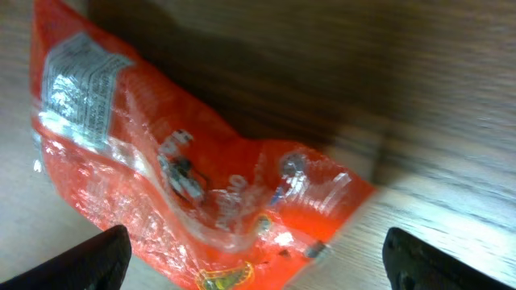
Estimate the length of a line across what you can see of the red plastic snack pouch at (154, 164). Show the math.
Real span: about 13.6 cm
Edges: (32, 93), (313, 256)
Span in pixels = sqrt((313 - 32)^2 + (256 - 93)^2) = 325 px
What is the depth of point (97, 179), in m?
0.120
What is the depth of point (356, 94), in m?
0.098
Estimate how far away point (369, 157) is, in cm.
10.4
